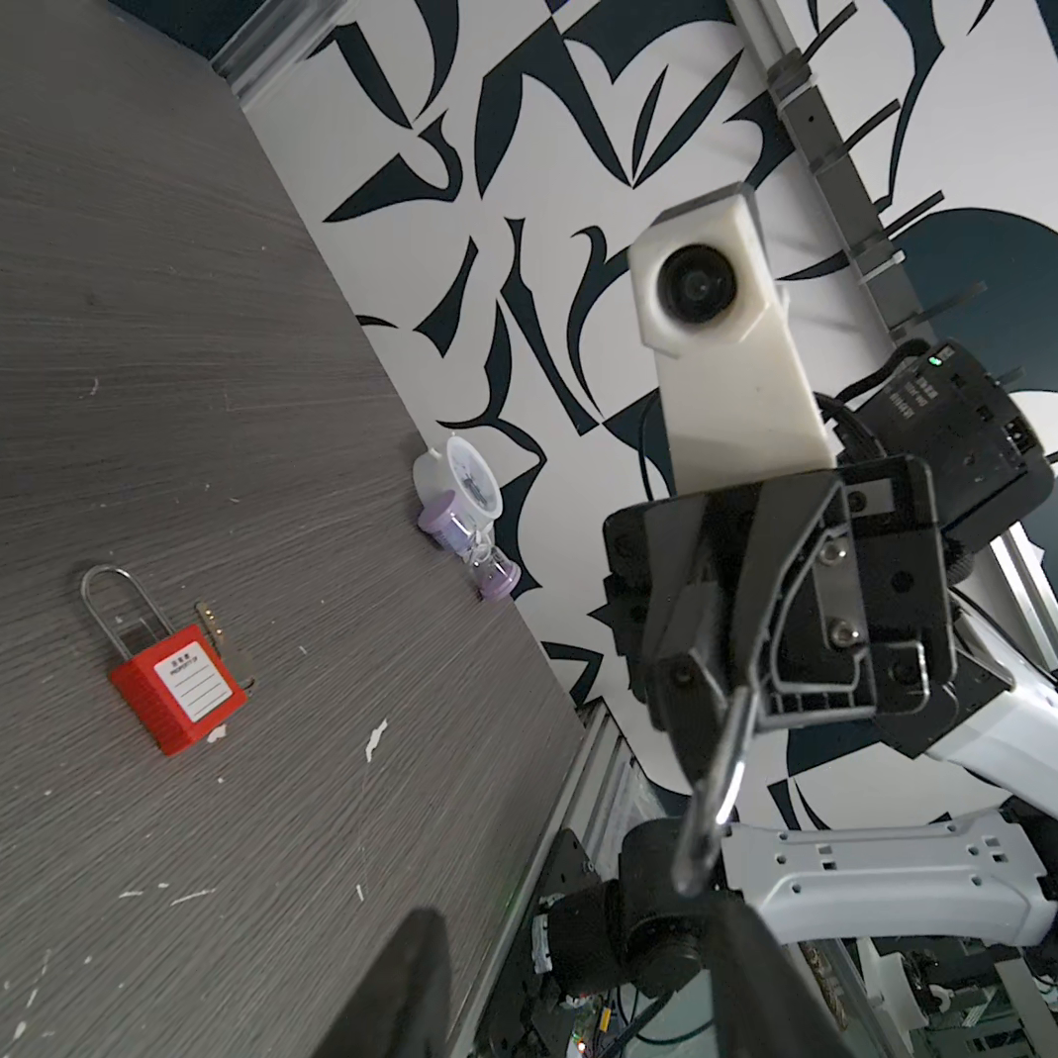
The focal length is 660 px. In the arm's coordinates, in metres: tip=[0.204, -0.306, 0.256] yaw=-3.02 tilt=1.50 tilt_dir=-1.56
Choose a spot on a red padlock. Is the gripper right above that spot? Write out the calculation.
Red padlock: at (178, 686)
Going straight down, the gripper lands: left of the picture
Offset right in the picture: about -0.004 m
Offset up in the picture: about 0.179 m
Picture right, in the arm's axes = (cos(yaw), sin(yaw)) = (cos(-3.02), sin(-3.02)) = (-0.993, -0.121)
Picture up, in the arm's axes = (-sin(yaw), cos(yaw)) = (0.121, -0.993)
Move = offset right * picture right + offset up * picture up = -0.004 * (-0.993, -0.121) + 0.179 * (0.121, -0.993) = (0.026, -0.177) m
Target = tip + move = (0.204, -0.306) + (0.026, -0.177) = (0.230, -0.483) m
Distance to move = sqrt(0.026^2 + (-0.177)^2) = 0.179 m
Lined up (within 0.02 m)? 0.179 >= 0.02, so no
